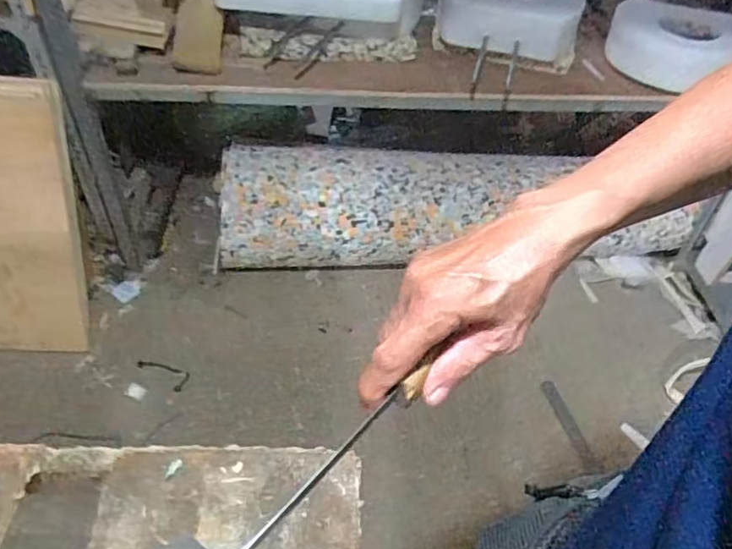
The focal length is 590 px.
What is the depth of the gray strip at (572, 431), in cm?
156.8
